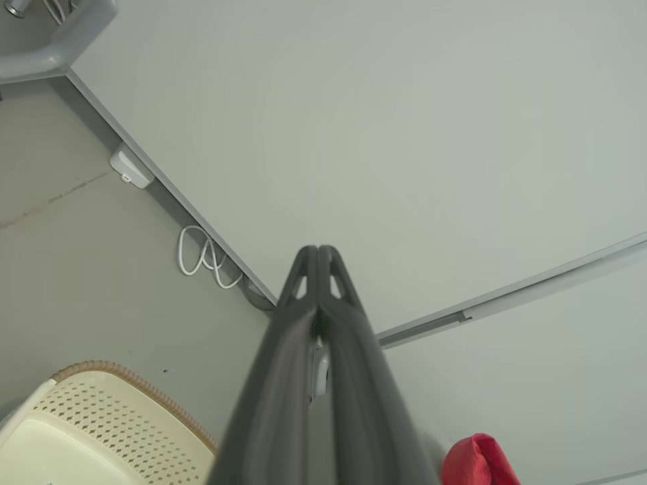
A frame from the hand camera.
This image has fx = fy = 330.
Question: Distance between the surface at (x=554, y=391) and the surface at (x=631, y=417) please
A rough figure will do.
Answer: 332 mm

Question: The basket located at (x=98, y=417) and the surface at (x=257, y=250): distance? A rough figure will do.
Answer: 467 mm

